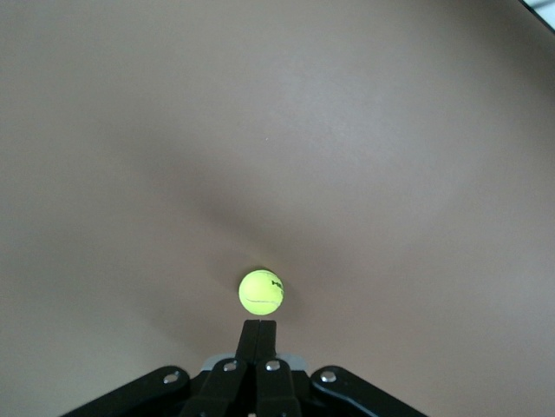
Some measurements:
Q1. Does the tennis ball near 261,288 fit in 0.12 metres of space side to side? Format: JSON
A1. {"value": true}

